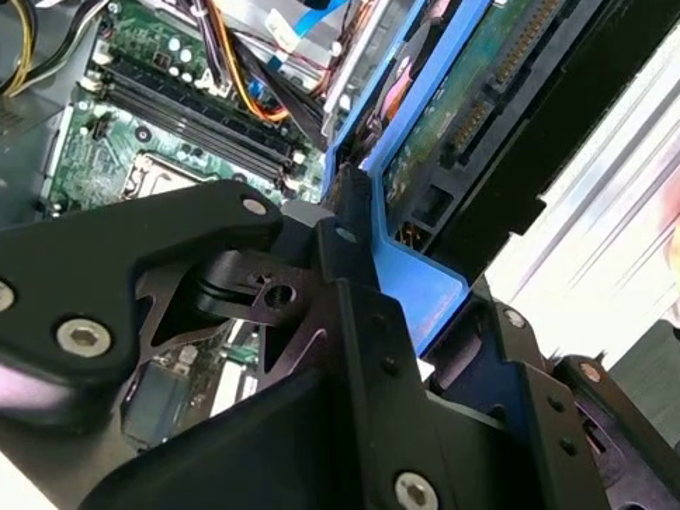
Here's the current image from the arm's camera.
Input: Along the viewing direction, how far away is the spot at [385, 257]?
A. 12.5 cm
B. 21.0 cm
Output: A. 12.5 cm
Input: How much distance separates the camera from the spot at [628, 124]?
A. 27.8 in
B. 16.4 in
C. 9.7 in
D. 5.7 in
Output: B. 16.4 in
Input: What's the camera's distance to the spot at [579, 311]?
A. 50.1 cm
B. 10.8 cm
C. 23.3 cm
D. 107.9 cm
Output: A. 50.1 cm
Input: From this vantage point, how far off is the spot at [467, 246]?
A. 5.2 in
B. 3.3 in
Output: A. 5.2 in
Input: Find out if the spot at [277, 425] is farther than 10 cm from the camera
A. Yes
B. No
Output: B. No
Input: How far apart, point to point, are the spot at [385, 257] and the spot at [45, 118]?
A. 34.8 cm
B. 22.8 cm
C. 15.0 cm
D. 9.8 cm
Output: A. 34.8 cm
